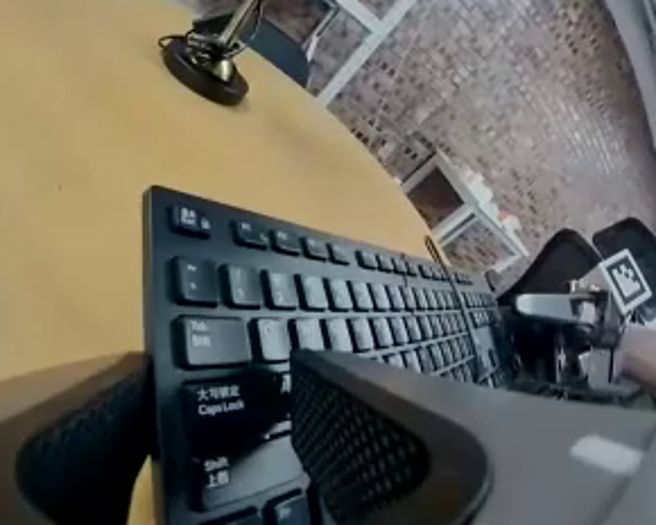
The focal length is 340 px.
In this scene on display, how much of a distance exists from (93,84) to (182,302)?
28.4 cm

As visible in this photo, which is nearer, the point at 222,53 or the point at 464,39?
the point at 222,53

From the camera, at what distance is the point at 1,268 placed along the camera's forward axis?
0.122m

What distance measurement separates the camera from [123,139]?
23.8 cm

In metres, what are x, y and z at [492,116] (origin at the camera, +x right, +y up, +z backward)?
(1.186, 0.940, -2.274)

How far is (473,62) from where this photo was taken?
1.950 meters

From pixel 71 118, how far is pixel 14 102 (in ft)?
0.159

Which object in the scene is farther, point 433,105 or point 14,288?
point 433,105

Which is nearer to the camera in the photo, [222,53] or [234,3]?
[222,53]

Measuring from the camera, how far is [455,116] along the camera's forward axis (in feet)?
7.273

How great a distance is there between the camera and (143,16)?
1.327 feet

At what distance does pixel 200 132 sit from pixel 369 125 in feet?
6.582

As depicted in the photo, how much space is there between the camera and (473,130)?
232.4 centimetres

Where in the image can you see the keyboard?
(324, 295)

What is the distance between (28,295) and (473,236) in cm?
329.9

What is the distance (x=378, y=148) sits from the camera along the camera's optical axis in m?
2.297

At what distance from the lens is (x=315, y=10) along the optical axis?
59.82 inches

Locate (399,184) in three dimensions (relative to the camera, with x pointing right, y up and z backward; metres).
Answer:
(0.534, 0.553, -2.547)
